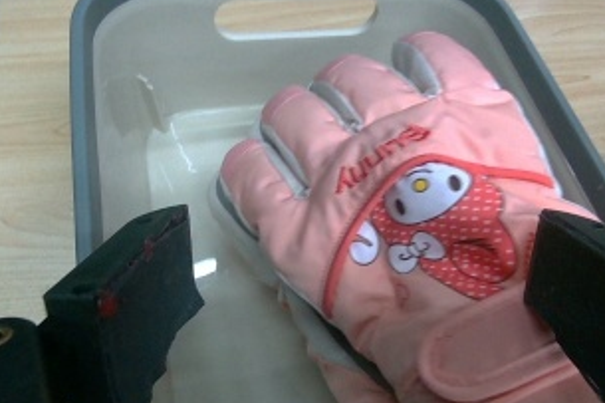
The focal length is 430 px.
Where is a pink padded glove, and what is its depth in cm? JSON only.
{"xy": [387, 189], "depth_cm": 11.6}
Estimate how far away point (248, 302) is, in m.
0.210
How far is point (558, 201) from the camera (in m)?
0.114
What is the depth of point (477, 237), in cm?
10.5
